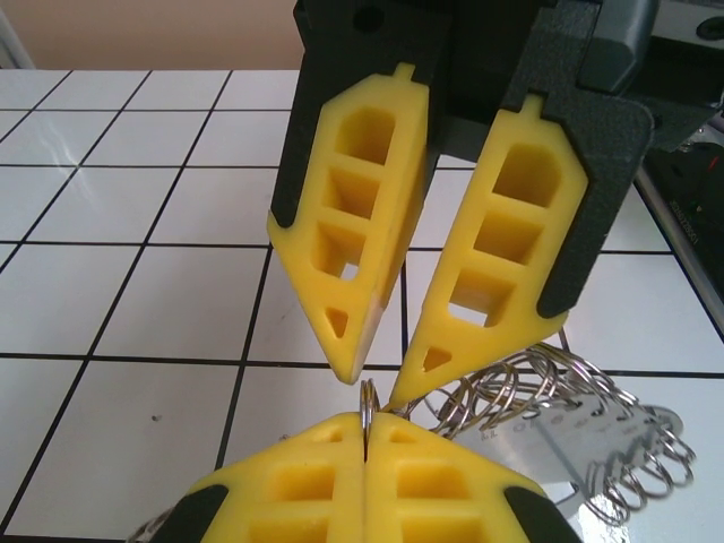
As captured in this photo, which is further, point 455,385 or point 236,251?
point 236,251

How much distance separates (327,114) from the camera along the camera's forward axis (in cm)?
8.9

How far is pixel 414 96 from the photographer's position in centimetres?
8.6

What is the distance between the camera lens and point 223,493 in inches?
2.49

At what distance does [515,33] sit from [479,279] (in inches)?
1.97

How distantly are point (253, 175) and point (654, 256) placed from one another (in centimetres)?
32.9

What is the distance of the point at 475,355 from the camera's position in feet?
0.286

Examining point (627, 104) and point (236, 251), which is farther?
point (236, 251)

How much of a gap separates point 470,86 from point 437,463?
0.086 metres

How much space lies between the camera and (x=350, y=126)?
0.297ft

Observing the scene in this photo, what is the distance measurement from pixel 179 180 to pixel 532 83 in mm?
376

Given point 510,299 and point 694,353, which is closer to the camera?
point 510,299

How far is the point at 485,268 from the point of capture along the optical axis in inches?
3.36

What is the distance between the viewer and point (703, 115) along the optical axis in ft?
0.324

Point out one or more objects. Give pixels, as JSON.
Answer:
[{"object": "pale flat tag", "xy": [605, 436]}, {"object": "thin silver keyring", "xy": [368, 402]}]

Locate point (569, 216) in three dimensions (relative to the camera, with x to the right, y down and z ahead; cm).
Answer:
(3.8, -1.0, 8.1)

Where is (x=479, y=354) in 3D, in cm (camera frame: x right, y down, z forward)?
(2.3, 1.6, 8.7)

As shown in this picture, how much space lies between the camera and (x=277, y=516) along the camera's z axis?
0.194ft
